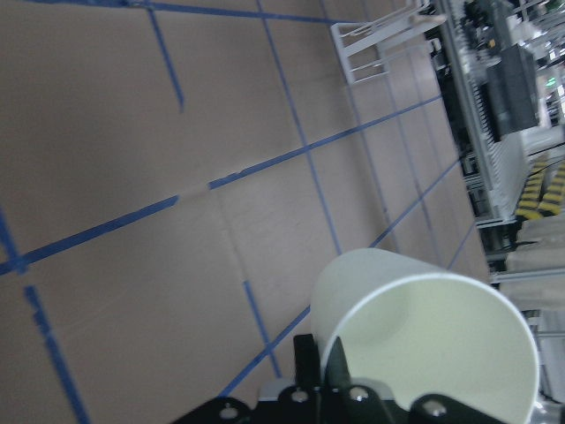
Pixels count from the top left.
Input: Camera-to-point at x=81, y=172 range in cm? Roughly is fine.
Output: 41 cm.
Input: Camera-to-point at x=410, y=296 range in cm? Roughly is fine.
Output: 21 cm.
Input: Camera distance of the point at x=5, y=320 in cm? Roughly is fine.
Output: 34 cm.
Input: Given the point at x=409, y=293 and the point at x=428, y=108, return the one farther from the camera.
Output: The point at x=428, y=108.
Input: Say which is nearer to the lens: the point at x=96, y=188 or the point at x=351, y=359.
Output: The point at x=351, y=359.
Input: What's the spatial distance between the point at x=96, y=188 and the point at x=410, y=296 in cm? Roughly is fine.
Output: 34 cm.
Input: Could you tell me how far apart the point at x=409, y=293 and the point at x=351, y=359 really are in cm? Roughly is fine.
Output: 4 cm.
